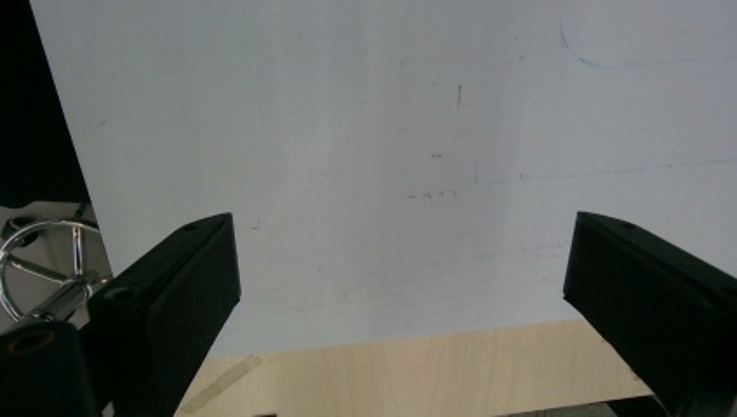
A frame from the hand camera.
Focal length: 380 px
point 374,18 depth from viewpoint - 215 millimeters
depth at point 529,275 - 284 millimeters
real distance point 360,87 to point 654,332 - 193 millimeters
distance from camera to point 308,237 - 256 millimeters
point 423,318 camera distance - 287 millimeters
